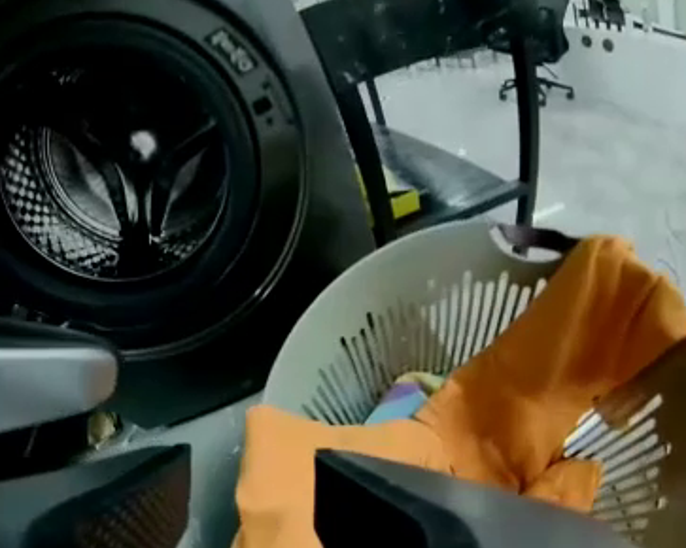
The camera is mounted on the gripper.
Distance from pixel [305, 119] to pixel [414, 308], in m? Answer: My estimate is 0.250 metres.
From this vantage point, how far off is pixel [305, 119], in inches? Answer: Depth: 12.4 inches.
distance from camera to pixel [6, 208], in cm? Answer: That's 21.6 centimetres.
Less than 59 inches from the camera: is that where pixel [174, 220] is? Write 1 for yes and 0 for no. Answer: 1
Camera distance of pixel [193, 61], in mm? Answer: The depth is 229 millimetres.
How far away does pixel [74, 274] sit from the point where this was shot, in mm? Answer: Maybe 309 millimetres.
